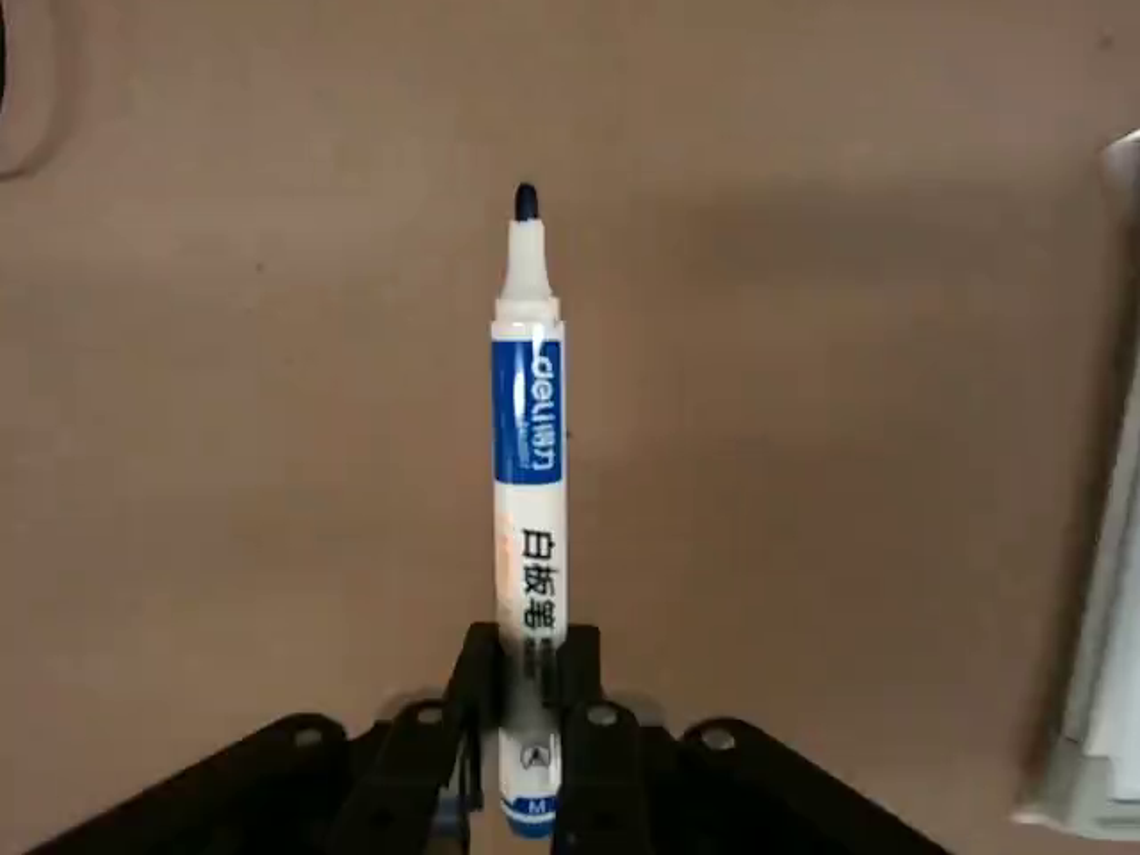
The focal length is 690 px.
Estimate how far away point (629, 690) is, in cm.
29.7
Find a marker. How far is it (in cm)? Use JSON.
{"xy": [528, 392], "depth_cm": 13.1}
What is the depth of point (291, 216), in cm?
24.3
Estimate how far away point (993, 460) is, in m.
0.266
